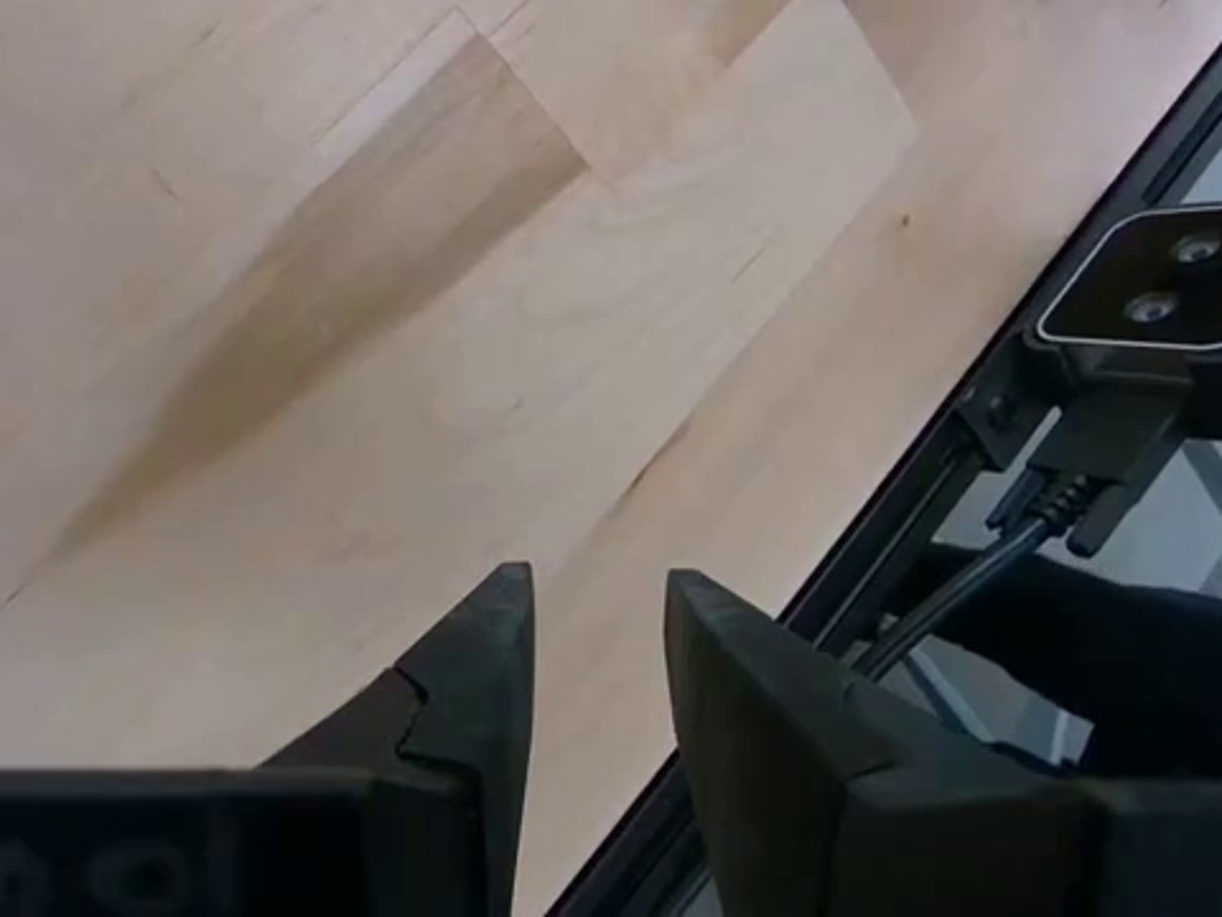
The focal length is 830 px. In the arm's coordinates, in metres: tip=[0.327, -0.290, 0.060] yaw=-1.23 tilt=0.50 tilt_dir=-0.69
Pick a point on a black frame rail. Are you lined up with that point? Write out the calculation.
Black frame rail: at (642, 874)
Going straight down, the gripper lands at: (465, 539)
Gap right in the image ~ 0.040 m
Gap up in the image ~ -0.079 m
Image right, in the arm's axes = (cos(yaw), sin(yaw)) = (cos(-1.23), sin(-1.23)) = (0.334, -0.942)
Image up, in the arm's axes = (-sin(yaw), cos(yaw)) = (0.942, 0.334)
Move = gap right * image right + gap up * image up = 0.040 * (0.334, -0.942) + (-0.079) * (0.942, 0.334) = (-0.061, -0.064) m
Target = tip + move = (0.327, -0.290) + (-0.061, -0.064) = (0.266, -0.354) m
Distance to move = sqrt((-0.061)**2 + (-0.064)**2) = 0.088 m
Lined up (within 0.02 m)? 0.088 >= 0.02, so no
